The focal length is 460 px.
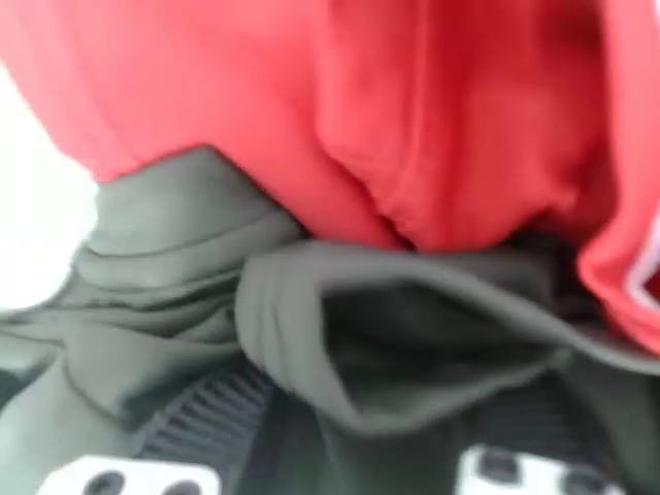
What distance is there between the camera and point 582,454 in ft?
0.31

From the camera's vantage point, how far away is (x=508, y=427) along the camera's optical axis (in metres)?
0.11

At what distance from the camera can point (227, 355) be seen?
0.435ft

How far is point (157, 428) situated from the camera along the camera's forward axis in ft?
0.34

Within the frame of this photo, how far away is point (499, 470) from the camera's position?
8.9 centimetres

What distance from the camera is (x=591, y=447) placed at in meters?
0.10

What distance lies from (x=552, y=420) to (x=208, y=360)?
0.09 meters

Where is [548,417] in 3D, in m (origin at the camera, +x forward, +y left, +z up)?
(0.108, -0.050, -0.039)

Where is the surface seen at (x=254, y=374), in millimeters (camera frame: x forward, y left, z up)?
(125, 20, -34)

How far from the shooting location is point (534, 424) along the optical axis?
4.17 inches

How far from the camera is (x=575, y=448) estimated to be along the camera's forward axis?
97 mm

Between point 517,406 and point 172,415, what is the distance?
0.08 meters

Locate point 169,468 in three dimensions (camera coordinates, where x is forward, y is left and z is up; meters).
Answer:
(0.090, 0.031, -0.042)

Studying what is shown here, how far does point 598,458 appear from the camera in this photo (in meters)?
0.09
